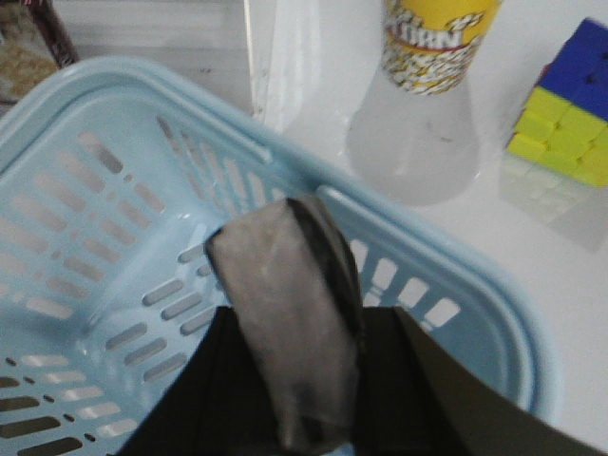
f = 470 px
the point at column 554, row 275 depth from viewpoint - 0.401 meters.
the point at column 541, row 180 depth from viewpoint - 0.432 meters.
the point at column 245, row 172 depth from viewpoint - 0.284 meters.
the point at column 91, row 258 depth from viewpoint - 0.371 meters.
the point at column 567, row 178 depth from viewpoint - 0.432 meters.
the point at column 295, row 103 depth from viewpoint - 0.479 meters.
